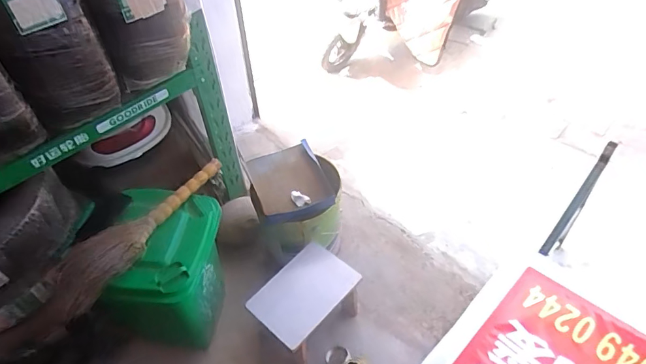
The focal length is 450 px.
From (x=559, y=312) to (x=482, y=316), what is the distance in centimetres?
20.2

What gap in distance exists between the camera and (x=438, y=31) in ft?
8.377

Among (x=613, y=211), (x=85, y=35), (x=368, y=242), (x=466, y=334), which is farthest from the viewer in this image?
(x=613, y=211)

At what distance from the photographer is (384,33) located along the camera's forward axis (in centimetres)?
269.2

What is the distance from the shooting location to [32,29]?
0.917 metres

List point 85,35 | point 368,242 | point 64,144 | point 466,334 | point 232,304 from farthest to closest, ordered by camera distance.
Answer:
1. point 368,242
2. point 232,304
3. point 466,334
4. point 64,144
5. point 85,35

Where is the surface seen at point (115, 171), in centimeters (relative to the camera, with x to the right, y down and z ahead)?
(-71.5, -3.6, 148.7)

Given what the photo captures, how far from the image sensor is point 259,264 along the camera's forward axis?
150.4 centimetres

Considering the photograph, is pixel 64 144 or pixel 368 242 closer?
pixel 64 144

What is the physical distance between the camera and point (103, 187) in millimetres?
1468

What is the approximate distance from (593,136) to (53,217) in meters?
2.338

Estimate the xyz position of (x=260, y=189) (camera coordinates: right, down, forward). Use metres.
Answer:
(-0.194, 0.024, 1.370)

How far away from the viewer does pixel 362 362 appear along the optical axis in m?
1.273

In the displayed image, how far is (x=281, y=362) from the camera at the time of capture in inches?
53.62

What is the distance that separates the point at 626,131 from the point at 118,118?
2280 mm

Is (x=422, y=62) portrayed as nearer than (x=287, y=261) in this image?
No

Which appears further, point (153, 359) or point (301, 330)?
point (153, 359)

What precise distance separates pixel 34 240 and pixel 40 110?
16.54 inches

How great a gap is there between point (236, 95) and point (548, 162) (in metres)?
1.453

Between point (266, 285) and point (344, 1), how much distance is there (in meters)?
1.795

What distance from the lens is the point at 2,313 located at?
118.6 centimetres

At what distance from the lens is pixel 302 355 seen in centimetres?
136.8

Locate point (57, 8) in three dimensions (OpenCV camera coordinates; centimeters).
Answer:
(-57.8, -37.6, 92.7)
